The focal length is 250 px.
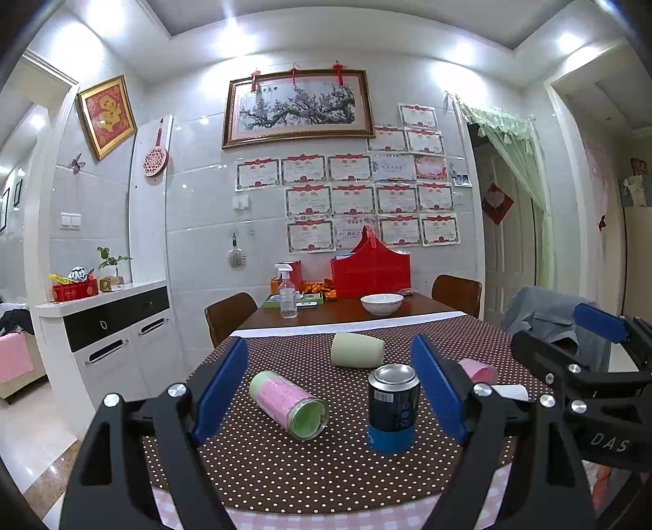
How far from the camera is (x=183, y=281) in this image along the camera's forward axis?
4.668 ft

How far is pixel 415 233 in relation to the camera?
146.1 centimetres

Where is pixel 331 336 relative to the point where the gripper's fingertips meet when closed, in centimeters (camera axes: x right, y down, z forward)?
(1.1, 15.5, 59.7)

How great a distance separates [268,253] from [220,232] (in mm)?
332

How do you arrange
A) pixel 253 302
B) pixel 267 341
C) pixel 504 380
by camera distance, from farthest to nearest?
1. pixel 253 302
2. pixel 267 341
3. pixel 504 380

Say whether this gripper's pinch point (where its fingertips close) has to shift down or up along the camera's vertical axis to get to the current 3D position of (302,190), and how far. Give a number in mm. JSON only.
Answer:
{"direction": "up", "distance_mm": 513}

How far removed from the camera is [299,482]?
0.707 feet

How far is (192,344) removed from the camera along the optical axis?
1.46 metres

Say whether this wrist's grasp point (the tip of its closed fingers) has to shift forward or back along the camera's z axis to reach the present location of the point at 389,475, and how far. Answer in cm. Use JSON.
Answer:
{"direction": "forward", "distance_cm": 8.5}

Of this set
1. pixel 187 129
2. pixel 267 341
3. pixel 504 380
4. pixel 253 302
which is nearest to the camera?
pixel 504 380

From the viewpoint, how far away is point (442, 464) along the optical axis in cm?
21.3

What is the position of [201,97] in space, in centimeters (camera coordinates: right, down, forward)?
(-91.2, -125.7, 130.8)

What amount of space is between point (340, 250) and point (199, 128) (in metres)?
1.27

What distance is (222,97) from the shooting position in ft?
4.33

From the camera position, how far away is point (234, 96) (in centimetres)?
131.7

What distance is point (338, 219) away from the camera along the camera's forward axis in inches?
56.48

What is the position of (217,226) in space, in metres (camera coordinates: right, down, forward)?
(-0.668, -0.275, 1.407)

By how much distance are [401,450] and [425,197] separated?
4.834 feet

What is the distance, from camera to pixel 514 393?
0.802 ft

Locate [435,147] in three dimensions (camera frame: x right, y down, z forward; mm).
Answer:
(715, -830, 1416)

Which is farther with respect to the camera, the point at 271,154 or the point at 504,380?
the point at 271,154

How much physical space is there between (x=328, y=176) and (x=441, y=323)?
105.4 centimetres

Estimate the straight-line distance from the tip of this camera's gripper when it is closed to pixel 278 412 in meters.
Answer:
0.24

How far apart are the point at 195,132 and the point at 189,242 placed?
762 mm

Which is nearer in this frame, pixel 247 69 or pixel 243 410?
pixel 243 410

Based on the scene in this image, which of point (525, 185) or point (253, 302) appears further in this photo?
point (525, 185)

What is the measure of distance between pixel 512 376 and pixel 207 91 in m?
2.16
